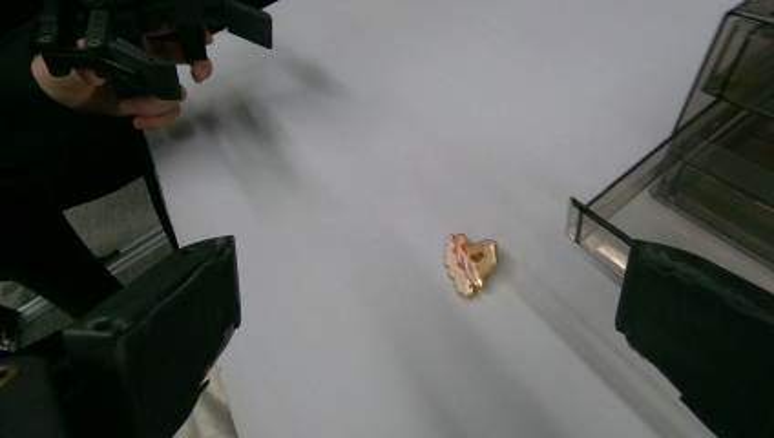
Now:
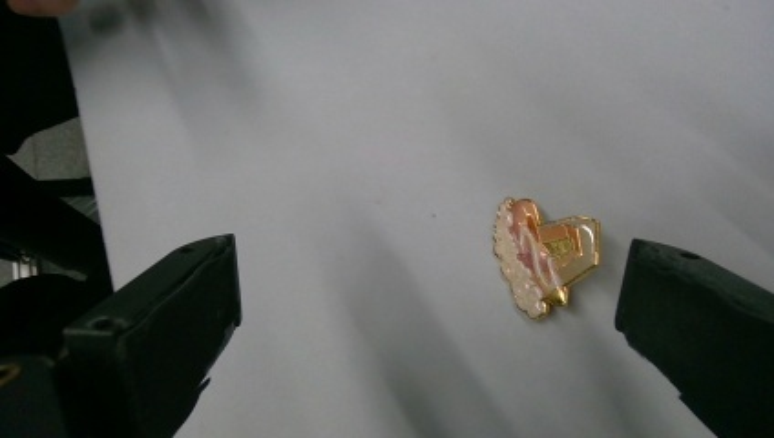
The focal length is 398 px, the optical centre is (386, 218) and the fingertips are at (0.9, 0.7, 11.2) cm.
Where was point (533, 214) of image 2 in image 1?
[464, 241]
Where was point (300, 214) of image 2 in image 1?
[326, 251]
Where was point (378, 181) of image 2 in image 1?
[376, 229]
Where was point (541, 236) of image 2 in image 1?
[468, 252]
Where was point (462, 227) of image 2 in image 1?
[426, 252]
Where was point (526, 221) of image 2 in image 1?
[461, 245]
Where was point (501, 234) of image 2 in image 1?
[448, 254]
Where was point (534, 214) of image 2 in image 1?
[465, 241]
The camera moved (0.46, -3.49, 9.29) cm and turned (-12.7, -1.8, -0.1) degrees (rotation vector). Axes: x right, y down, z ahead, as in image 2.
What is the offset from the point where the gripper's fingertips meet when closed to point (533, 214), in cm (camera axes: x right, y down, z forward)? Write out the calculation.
In image 1: (464, 241)
Lens distortion: small
Without the rotation = (464, 241) rotated by (12.7, 1.8, 0.1) degrees = (478, 152)
Parallax in y = 152 − 214 = -62 px
Pixels from centre = 152 − 218 = -66 px
Depth = (focal length × move down − pixels from centre × move ahead) / parallax = (398 × (-3.49) − (-66) × 9.29) / (-62) = (-1389.02 − (-613.14)) / (-62) = -775.88 / (-62) = 12.5 cm
Right of the camera = (x − centre x) × depth / focal length = (533 − 386) × 12.5 / 398 = 4.6 cm
Down from the camera = (y − centre y) × depth / focal length = (214 − 218) × 12.5 / 398 = -0.1 cm
From the fingertips = (right, down, depth) − fingertips = (4.6, -0.1, 12.5) − (0.9, 0.7, 11.2) = (3.7, -0.8, 1.3) cm
Is that point where the fingertips would close? maybe
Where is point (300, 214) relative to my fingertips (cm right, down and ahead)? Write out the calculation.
In image 1: (326, 251)
Lens distortion: small
Without the rotation = (326, 251) rotated by (12.7, 1.8, 0.1) degrees = (338, 162)
Parallax in y = 162 − 214 = -52 px
Pixels from centre = 162 − 218 = -56 px
Depth = (focal length × move down − pixels from centre × move ahead) / parallax = (398 × (-3.49) − (-56) × 9.29) / (-52) = (-1389.02 − (-520.24)) / (-52) = -868.78 / (-52) = 16.7 cm
Right of the camera = (x − centre x) × depth / focal length = (300 − 386) × 16.7 / 398 = -3.6 cm
Down from the camera = (y − centre y) × depth / focal length = (214 − 218) × 16.7 / 398 = -0.2 cm
From the fingertips = (right, down, depth) − fingertips = (-3.6, -0.2, 16.7) − (0.9, 0.7, 11.2) = (-4.5, -0.9, 5.5) cm
Is that point where the fingertips would close? no
